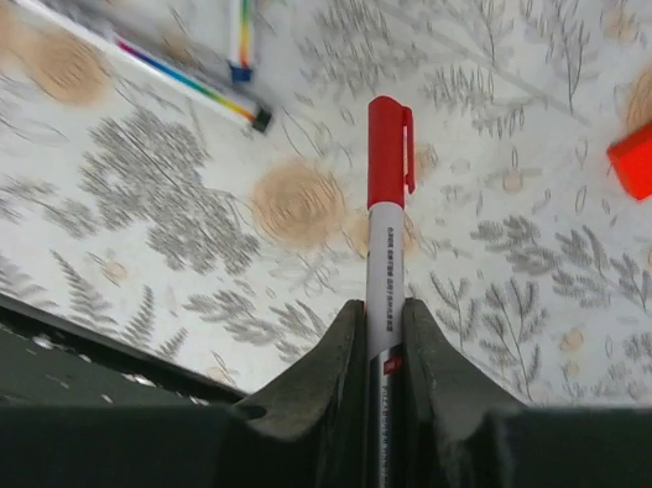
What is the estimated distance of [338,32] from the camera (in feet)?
0.69

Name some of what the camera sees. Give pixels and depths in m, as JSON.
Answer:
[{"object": "red marker", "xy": [387, 208], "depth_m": 0.164}]

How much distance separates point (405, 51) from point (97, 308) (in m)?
0.19

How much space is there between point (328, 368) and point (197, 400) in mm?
218

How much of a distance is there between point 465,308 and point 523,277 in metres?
0.03

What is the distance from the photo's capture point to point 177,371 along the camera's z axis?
0.29 meters

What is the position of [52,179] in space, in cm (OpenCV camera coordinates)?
(-11.6, -2.8, 24.3)

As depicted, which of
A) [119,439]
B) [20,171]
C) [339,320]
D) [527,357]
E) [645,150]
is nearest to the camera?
[119,439]

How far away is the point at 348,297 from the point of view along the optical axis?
26.4 centimetres

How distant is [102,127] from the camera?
23.2cm

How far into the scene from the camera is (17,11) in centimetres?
21.4

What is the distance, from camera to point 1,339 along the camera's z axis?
27.8 cm

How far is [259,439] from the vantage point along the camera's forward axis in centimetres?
4.1

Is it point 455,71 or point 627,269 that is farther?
point 627,269

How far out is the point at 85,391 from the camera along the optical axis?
0.952 feet

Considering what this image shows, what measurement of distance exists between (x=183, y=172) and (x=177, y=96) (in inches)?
1.26

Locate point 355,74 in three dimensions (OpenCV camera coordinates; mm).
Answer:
(13, -69, 218)

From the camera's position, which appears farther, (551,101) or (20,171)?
(20,171)
